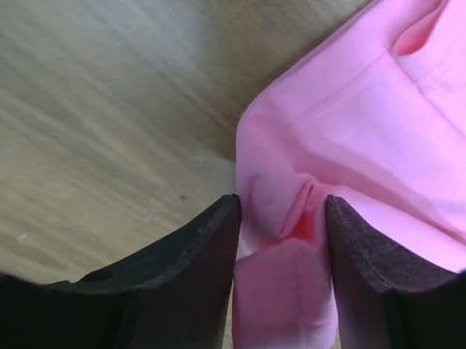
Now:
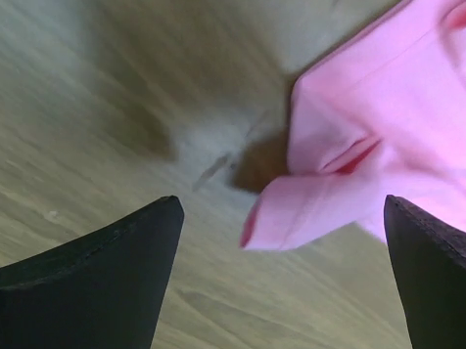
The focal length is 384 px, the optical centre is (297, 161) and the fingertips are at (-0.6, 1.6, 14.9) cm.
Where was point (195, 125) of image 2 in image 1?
[137, 159]
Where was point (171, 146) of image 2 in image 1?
[118, 178]
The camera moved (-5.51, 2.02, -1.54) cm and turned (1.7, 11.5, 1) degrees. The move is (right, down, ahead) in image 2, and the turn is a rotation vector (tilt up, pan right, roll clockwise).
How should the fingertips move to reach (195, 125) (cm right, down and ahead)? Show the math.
Same point in image 1: (137, 159)
Lens distortion: small
With the camera's turn undone = (137, 159) rotated by (-1.7, -11.5, -1) degrees = (37, 175)
Parallax in x = 37 - 195 = -158 px
Pixels from centre = 37 - 297 = -260 px
Depth = (focal length * move right - pixels from centre * move ahead) / parallax = (384 * (-5.51) - (-260) * (-1.54)) / (-158) = (-2115.84 - 400.4) / (-158) = -2516.24 / (-158) = 15.9 cm
Right of the camera = (x - centre x) * depth / focal length = (195 - 297) * 15.9 / 384 = -4.2 cm
Down from the camera = (y - centre y) * depth / focal length = (125 - 161) * 15.9 / 384 = -1.5 cm
Offset = (right, down, depth) - fingertips = (-4.2, -1.5, 15.9) - (-0.6, 1.6, 14.9) = (-3.6, -3.1, 1.0) cm
Between the fingers? no
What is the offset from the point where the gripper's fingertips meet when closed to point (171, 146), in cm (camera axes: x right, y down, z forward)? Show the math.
Same point in image 1: (118, 178)
Lens distortion: small
With the camera's turn undone = (118, 178) rotated by (-1.7, -11.5, -1) degrees = (13, 197)
Parallax in x = 13 - 171 = -158 px
Pixels from centre = 13 - 297 = -284 px
Depth = (focal length * move right - pixels from centre * move ahead) / parallax = (384 * (-5.51) - (-284) * (-1.54)) / (-158) = (-2115.84 - 437.36) / (-158) = -2553.2 / (-158) = 16.2 cm
Right of the camera = (x - centre x) * depth / focal length = (171 - 297) * 16.2 / 384 = -5.3 cm
Down from the camera = (y - centre y) * depth / focal length = (146 - 161) * 16.2 / 384 = -0.6 cm
Offset = (right, down, depth) - fingertips = (-5.3, -0.6, 16.2) - (-0.6, 1.6, 14.9) = (-4.7, -2.2, 1.3) cm
Between the fingers? no
